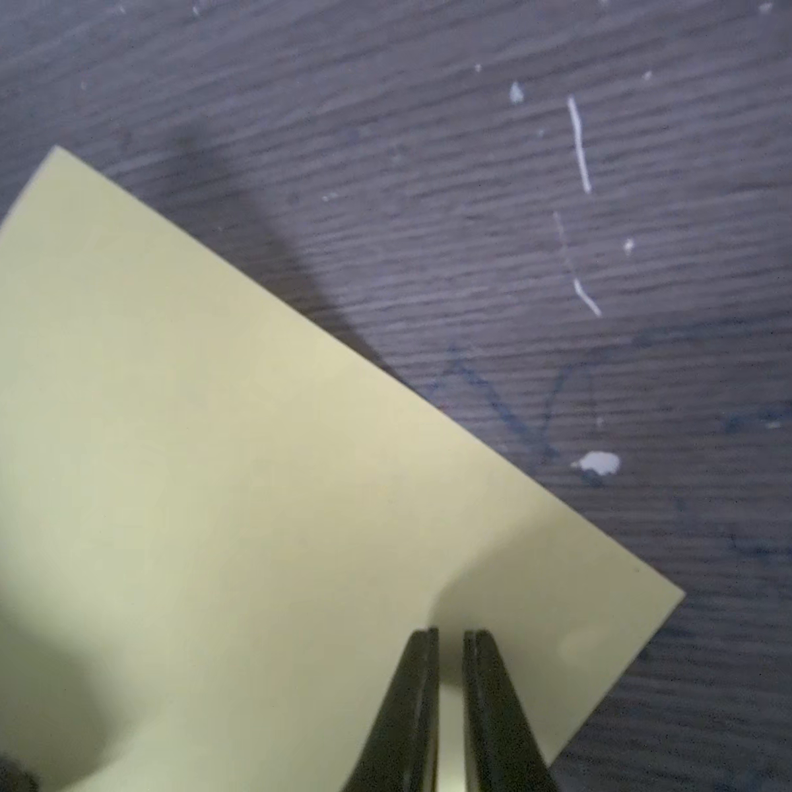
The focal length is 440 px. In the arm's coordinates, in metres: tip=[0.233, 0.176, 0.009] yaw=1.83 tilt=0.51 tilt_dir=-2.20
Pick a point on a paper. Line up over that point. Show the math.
Paper: at (233, 465)
Where the gripper would land: (462, 652)
Gap right in the picture ≈ -0.051 m
Gap up in the picture ≈ 0.036 m
Picture right, in the arm's axes = (cos(yaw), sin(yaw)) = (cos(1.83), sin(1.83)) = (-0.256, 0.967)
Picture up, in the arm's axes = (-sin(yaw), cos(yaw)) = (-0.967, -0.256)
Move = gap right × picture right + gap up × picture up = -0.051 × (-0.256, 0.967) + 0.036 × (-0.967, -0.256) = (-0.022, -0.059) m
Target = tip + move = (0.233, 0.176) + (-0.022, -0.059) = (0.211, 0.117) m
Distance to move = √((-0.022)² + (-0.059)²) = 0.063 m
Lined up before the move (within 0.02 m)? 0.063 ≥ 0.02, so no
